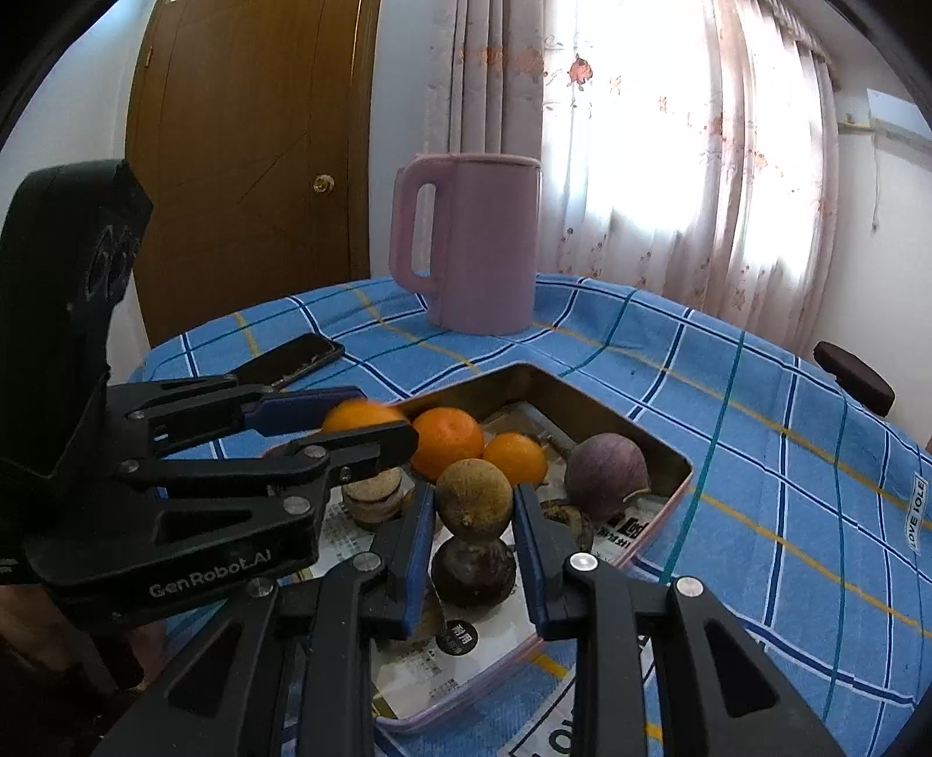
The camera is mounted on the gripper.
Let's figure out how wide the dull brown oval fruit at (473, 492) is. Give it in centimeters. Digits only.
2.5

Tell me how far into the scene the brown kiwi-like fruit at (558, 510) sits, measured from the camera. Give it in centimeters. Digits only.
17.2

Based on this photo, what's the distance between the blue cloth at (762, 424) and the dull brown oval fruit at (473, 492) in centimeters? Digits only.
33.7

